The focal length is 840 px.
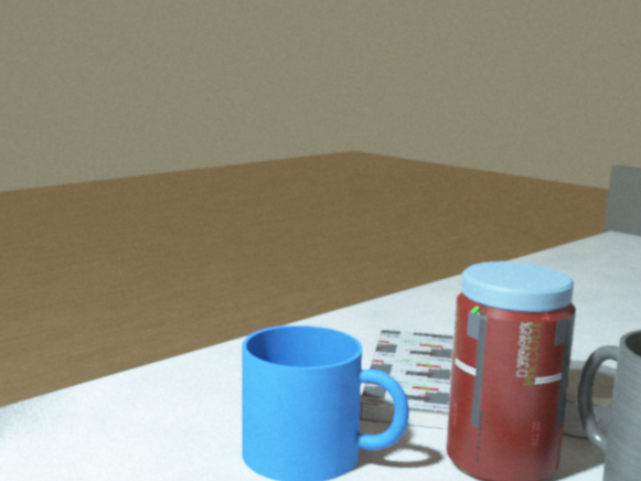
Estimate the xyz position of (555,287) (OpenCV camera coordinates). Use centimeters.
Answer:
(15.2, 3.1, 55.1)

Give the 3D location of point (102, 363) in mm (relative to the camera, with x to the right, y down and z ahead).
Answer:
(-625, 352, 2367)

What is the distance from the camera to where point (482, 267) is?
59.4 centimetres

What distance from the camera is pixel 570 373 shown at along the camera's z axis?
68.6cm

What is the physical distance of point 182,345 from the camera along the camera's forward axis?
2.521 m

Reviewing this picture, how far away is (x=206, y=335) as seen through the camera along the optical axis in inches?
102.76

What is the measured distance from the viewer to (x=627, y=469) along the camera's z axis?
20.55 inches

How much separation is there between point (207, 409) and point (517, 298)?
27.6cm

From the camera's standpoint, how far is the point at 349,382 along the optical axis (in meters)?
0.569

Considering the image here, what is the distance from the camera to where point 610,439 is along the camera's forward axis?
21.23 inches

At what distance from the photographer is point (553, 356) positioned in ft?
1.818

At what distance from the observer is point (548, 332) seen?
54.8 centimetres

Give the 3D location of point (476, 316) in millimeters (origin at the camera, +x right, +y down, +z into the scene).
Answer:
(103, 50, 558)

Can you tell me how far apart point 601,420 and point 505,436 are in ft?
0.387
